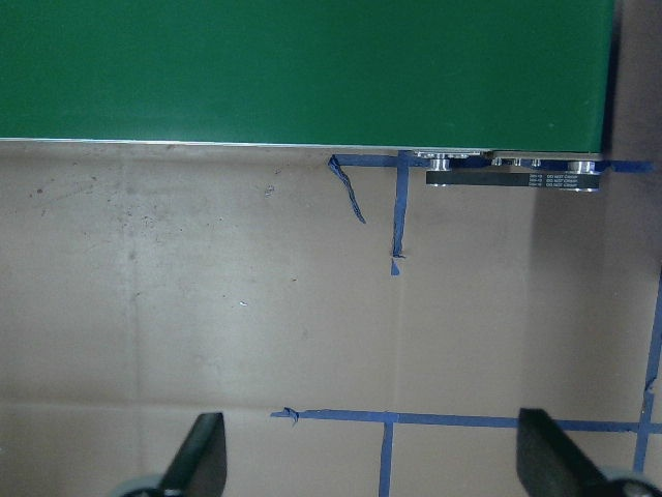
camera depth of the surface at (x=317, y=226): 43.3cm.
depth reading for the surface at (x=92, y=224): 44.1cm.
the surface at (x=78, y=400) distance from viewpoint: 46.9cm.
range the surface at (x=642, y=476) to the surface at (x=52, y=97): 61.5cm.
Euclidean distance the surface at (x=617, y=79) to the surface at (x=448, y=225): 18.5cm.
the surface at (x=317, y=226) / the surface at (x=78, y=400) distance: 29.3cm.
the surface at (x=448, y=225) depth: 42.8cm.
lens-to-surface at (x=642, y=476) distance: 45.5cm.
